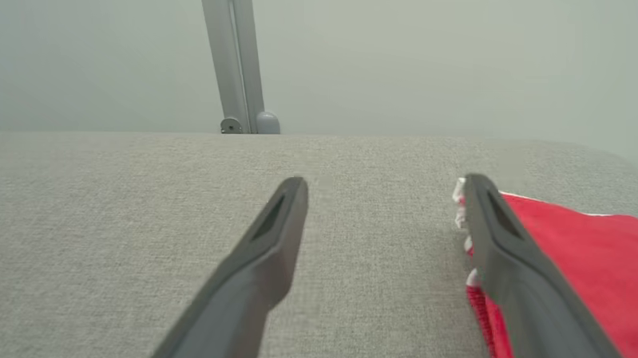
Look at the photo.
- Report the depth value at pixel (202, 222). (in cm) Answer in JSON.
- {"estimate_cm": 28.6}
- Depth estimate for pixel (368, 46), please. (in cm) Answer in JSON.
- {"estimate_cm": 62.4}
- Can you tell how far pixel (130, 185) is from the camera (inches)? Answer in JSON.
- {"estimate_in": 12.9}
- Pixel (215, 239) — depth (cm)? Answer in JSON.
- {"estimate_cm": 27.0}
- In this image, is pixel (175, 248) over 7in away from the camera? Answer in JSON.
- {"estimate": true}
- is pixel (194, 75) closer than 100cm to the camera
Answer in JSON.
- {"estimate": true}
